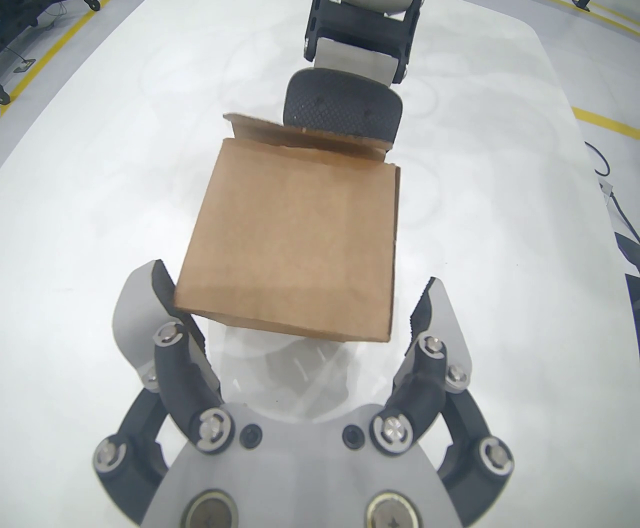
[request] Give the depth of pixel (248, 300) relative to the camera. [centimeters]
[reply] About 8.6 centimeters from the camera.
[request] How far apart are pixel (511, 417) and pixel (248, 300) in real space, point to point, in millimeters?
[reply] It comes to 190 millimeters.
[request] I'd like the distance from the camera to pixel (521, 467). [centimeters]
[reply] 13.7 centimeters or so.
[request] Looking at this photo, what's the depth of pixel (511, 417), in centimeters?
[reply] I'd say 14.8 centimeters.
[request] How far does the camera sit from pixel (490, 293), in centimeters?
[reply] That's 17.8 centimeters.
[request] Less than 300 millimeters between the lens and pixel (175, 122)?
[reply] yes
